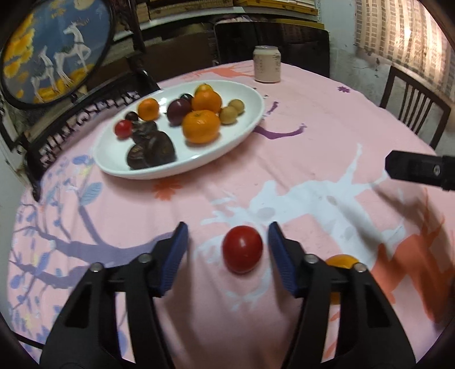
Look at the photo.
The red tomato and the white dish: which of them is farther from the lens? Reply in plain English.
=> The white dish is more distant.
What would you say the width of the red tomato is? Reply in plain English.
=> That'd be about 0.027 meters.
